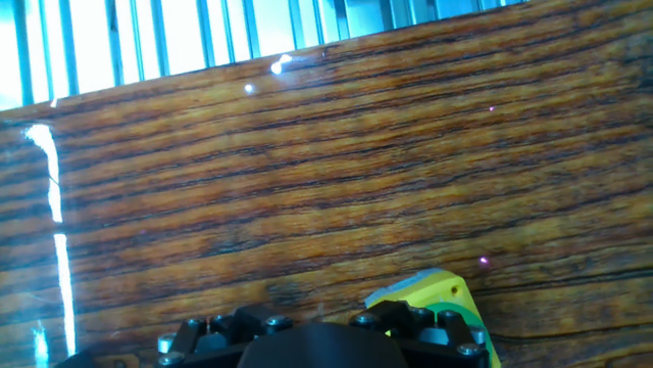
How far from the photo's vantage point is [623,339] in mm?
386

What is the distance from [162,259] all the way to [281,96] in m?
0.171

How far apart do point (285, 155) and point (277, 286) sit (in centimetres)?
11.1

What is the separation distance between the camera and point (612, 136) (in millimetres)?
399

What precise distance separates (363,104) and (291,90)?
2.54 inches

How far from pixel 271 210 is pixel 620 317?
307 mm

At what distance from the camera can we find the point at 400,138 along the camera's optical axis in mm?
399

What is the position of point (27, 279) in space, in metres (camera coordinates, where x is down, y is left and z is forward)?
(0.083, 0.254, 0.387)

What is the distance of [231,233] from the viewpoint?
1.286 ft

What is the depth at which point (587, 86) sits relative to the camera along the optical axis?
1.321 ft

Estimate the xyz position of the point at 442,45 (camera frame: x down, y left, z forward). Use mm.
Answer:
(-118, -99, 406)

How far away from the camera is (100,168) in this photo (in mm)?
395

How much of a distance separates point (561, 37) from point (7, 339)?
0.538m

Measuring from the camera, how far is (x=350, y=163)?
39.8 cm

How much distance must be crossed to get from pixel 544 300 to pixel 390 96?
0.707ft

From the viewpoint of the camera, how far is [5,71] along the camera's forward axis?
402 millimetres

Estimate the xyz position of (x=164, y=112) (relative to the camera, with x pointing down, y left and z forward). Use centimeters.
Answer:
(-5.8, 14.3, 39.9)

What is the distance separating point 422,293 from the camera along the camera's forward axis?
0.323 metres
